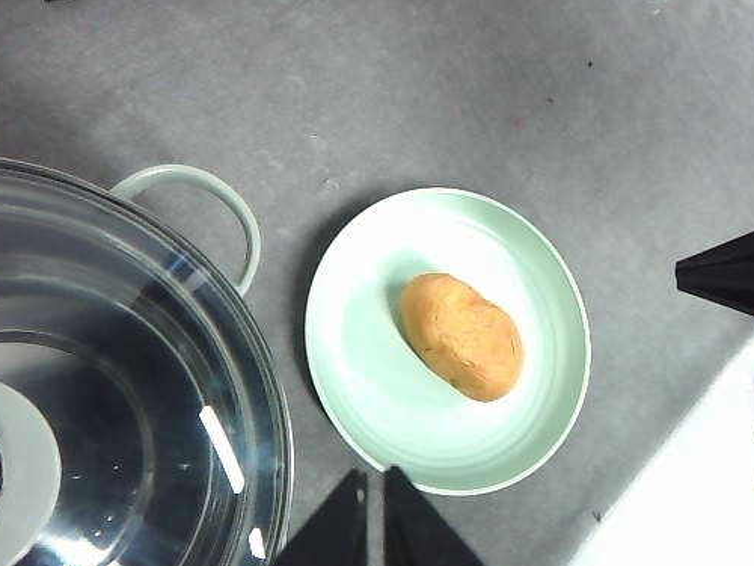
> Length of the potato (longest side)?
A) 6 cm
B) 9 cm
B)
> The potato width?
A) 6 cm
B) 11 cm
A)
